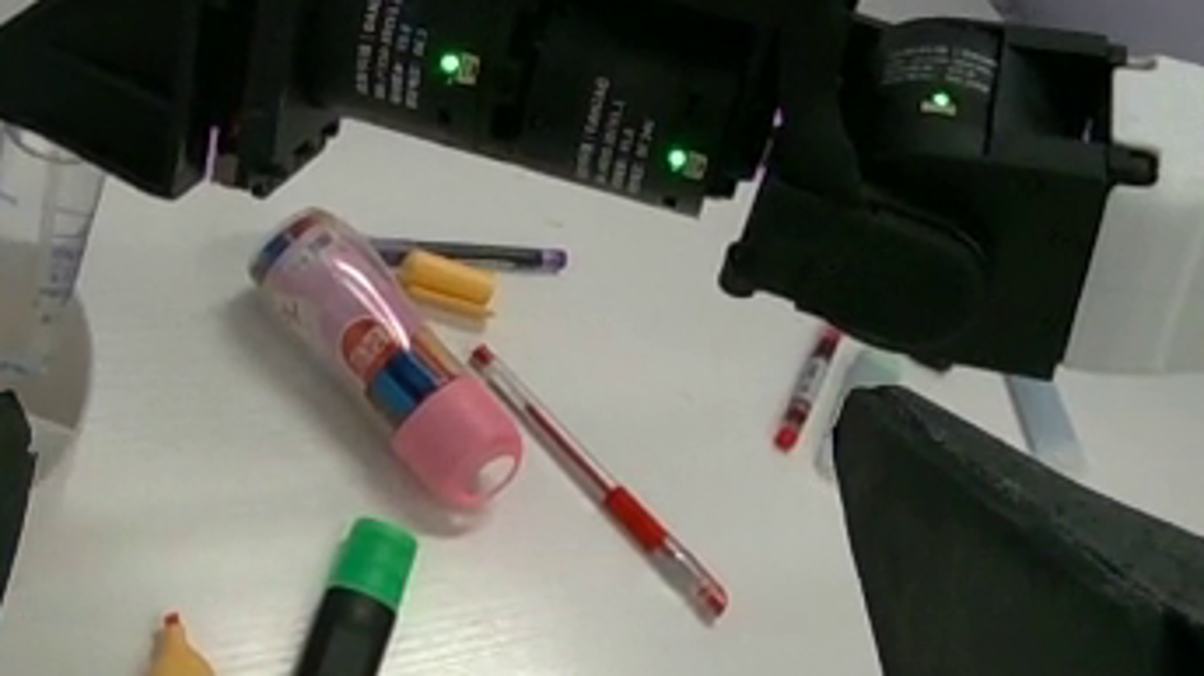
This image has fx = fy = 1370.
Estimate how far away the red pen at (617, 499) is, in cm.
56.0
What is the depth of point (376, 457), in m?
0.537
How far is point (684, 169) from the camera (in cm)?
31.3
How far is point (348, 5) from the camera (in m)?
0.317
